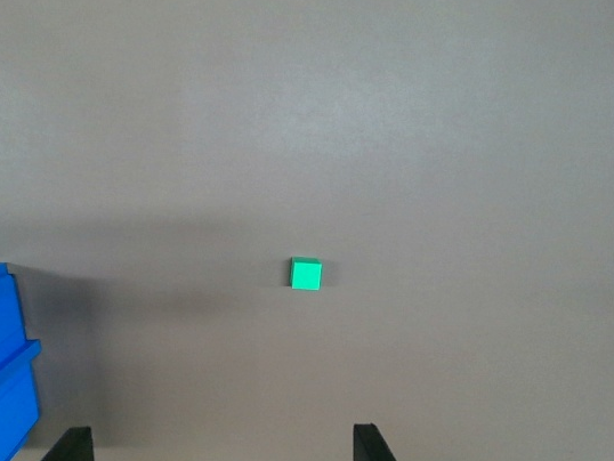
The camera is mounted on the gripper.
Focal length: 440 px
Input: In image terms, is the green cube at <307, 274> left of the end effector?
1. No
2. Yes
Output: 1
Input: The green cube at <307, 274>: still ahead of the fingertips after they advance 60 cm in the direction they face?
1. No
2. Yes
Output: 1
